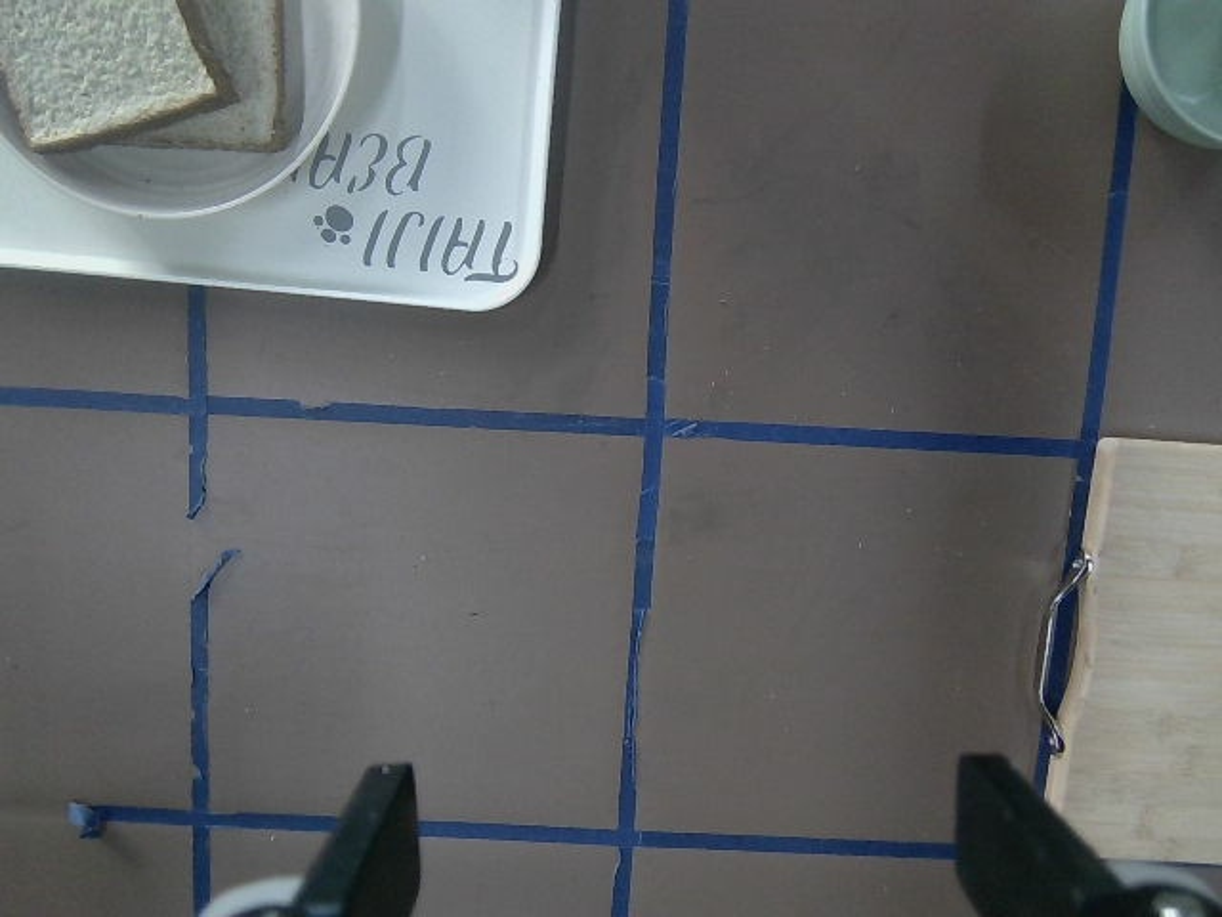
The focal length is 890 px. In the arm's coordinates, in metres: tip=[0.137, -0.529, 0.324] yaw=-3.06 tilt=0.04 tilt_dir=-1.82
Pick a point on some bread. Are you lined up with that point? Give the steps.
Bread: at (96, 71)
Spot straight below the gripper: (632, 518)
Error right in the picture ≈ -0.254 m
Error up in the picture ≈ 0.230 m
Picture right, in the arm's axes = (cos(yaw), sin(yaw)) = (cos(-3.06), sin(-3.06)) = (-0.997, -0.082)
Picture up, in the arm's axes = (-sin(yaw), cos(yaw)) = (0.082, -0.997)
Move = error right × picture right + error up × picture up = -0.254 × (-0.997, -0.082) + 0.230 × (0.082, -0.997) = (0.272, -0.208) m
Target = tip + move = (0.137, -0.529) + (0.272, -0.208) = (0.409, -0.737) m
Distance to move = √(0.272² + (-0.208)²) = 0.342 m
Lined up (within 0.02 m)? 0.342 ≥ 0.02, so no
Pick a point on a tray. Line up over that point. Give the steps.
Tray: at (413, 209)
Spot straight below the gripper: (632, 518)
Error right in the picture ≈ -0.110 m
Error up in the picture ≈ 0.167 m
Picture right, in the arm's axes = (cos(yaw), sin(yaw)) = (cos(-3.06), sin(-3.06)) = (-0.997, -0.082)
Picture up, in the arm's axes = (-sin(yaw), cos(yaw)) = (0.082, -0.997)
Move = error right × picture right + error up × picture up = -0.110 × (-0.997, -0.082) + 0.167 × (0.082, -0.997) = (0.123, -0.157) m
Target = tip + move = (0.137, -0.529) + (0.123, -0.157) = (0.260, -0.686) m
Distance to move = √(0.123² + (-0.157)²) = 0.199 m
Lined up already (within 0.02 m)? 0.199 ≥ 0.02, so no
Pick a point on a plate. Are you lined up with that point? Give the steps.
Plate: at (125, 180)
Spot straight below the gripper: (632, 518)
Error right in the picture ≈ -0.258 m
Error up in the picture ≈ 0.186 m
Picture right, in the arm's axes = (cos(yaw), sin(yaw)) = (cos(-3.06), sin(-3.06)) = (-0.997, -0.082)
Picture up, in the arm's axes = (-sin(yaw), cos(yaw)) = (0.082, -0.997)
Move = error right × picture right + error up × picture up = -0.258 × (-0.997, -0.082) + 0.186 × (0.082, -0.997) = (0.272, -0.164) m
Target = tip + move = (0.137, -0.529) + (0.272, -0.164) = (0.409, -0.693) m
Distance to move = √(0.272² + (-0.164)²) = 0.318 m
Lined up (within 0.02 m)? 0.318 ≥ 0.02, so no
